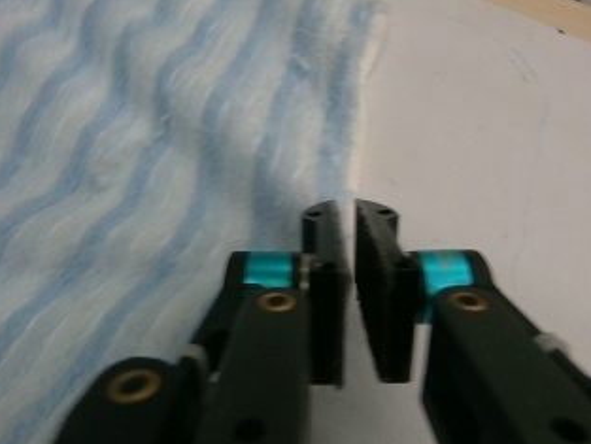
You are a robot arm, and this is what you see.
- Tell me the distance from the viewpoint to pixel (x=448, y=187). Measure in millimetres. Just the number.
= 133
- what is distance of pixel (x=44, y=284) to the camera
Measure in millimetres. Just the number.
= 103
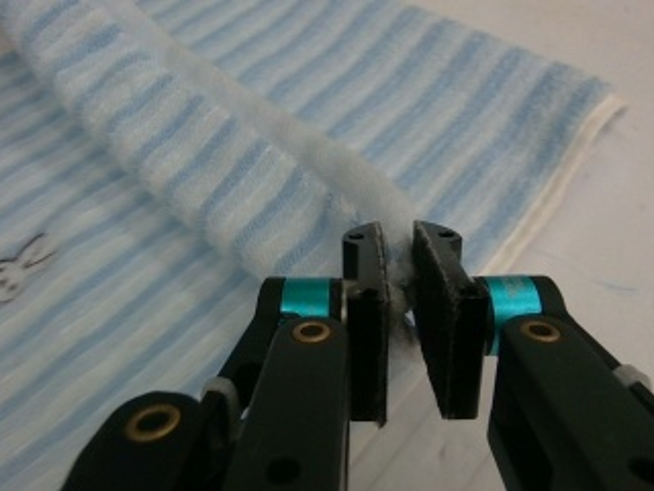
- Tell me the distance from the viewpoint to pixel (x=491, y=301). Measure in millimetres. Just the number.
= 76
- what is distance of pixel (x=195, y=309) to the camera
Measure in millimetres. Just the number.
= 152
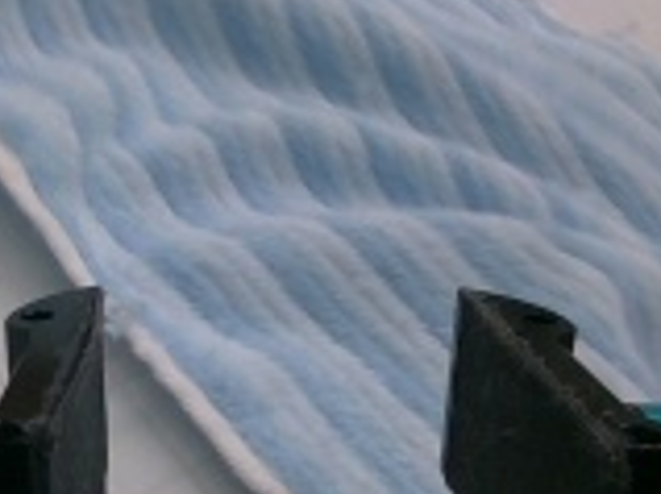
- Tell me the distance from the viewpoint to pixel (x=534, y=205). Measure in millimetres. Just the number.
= 263
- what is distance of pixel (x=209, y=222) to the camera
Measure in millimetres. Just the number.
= 217
